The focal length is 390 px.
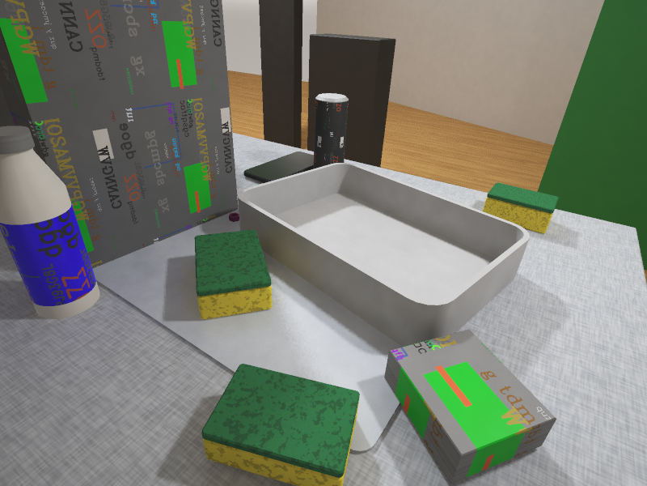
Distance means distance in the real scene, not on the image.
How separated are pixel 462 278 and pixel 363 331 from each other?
142mm

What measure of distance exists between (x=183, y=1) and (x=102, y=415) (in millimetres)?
383

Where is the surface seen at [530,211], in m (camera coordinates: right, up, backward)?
(0.282, 0.042, -0.525)

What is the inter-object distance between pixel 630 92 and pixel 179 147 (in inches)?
63.88

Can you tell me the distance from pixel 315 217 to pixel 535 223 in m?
0.302

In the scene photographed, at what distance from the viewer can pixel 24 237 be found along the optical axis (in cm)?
30.6

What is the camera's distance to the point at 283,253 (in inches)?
16.74

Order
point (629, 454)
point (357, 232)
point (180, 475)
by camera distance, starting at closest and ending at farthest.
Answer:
point (180, 475) → point (629, 454) → point (357, 232)

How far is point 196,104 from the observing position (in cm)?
43.9

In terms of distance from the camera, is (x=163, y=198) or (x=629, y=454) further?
(x=163, y=198)

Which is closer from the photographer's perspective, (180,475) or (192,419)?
(180,475)

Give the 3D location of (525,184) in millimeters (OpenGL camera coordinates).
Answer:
(1234, 359, -2359)

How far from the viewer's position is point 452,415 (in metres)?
0.243

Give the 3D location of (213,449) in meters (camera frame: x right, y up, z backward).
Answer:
(-0.066, -0.125, -0.234)

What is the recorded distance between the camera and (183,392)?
28.9cm

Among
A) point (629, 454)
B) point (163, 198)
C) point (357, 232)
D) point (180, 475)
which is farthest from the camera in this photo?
point (357, 232)

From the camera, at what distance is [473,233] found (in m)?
0.468

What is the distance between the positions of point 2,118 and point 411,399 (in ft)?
2.354

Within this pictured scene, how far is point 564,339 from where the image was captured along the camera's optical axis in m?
0.354

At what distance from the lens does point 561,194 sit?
162.5cm

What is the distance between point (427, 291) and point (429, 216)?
5.58 inches

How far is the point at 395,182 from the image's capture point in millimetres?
530
